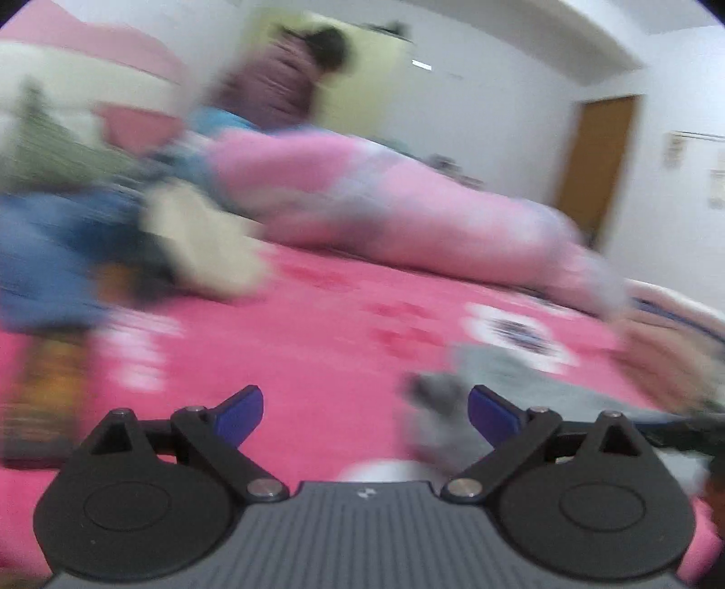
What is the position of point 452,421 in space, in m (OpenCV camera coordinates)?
(0.079, 0.100, 0.291)

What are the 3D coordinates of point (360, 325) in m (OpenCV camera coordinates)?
(-0.007, 0.019, 0.464)

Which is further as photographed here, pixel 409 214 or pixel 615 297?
pixel 615 297

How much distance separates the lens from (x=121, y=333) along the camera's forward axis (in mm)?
264

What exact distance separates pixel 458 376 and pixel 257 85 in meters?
0.867

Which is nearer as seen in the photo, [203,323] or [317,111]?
[203,323]

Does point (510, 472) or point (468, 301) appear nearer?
point (510, 472)

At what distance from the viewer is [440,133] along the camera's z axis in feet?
7.877

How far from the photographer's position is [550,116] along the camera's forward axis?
227.5 cm

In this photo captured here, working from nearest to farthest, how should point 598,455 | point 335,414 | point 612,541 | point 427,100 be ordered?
point 612,541, point 598,455, point 335,414, point 427,100

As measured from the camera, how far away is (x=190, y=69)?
1262mm

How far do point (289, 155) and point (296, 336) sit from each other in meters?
0.384

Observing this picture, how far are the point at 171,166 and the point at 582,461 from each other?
0.658 meters

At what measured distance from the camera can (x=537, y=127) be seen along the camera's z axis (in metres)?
2.330

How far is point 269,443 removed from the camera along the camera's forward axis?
0.226m

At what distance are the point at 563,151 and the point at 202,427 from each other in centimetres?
326.9

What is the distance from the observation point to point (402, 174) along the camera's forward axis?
69.7 cm

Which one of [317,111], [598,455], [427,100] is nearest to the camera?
[598,455]

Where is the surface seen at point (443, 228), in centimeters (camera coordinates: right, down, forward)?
(17.3, -18.6, 72.6)

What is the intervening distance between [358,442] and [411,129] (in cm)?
265.4

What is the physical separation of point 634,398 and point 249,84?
3.922ft

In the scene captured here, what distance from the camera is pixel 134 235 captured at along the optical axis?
336 mm

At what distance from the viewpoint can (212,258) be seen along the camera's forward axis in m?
0.393
